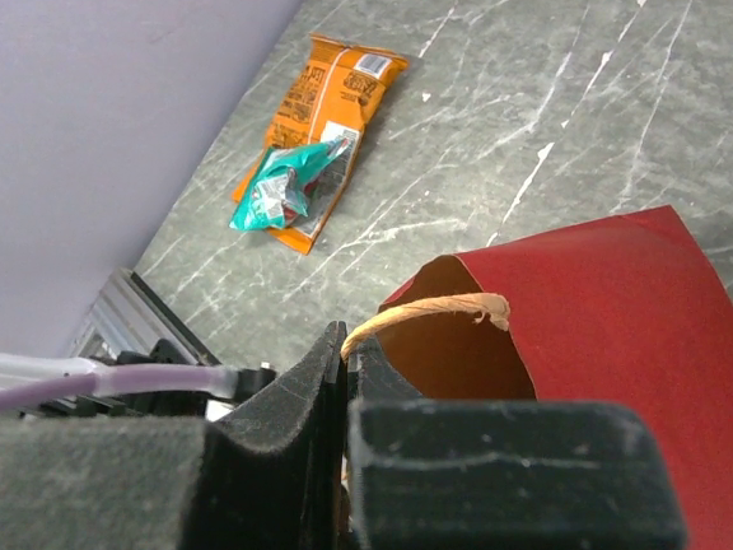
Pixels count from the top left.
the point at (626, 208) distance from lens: 47.2 centimetres.
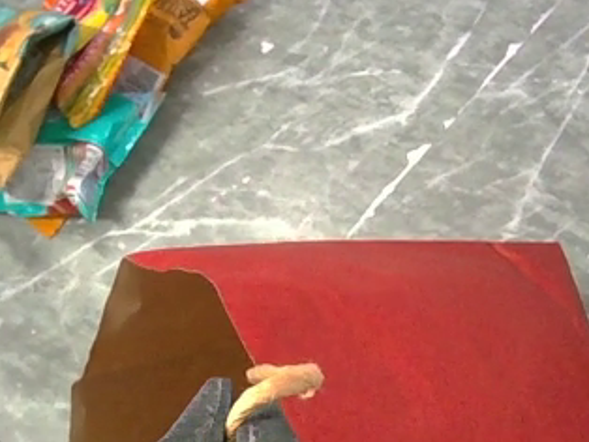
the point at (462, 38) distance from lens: 62.9 centimetres.
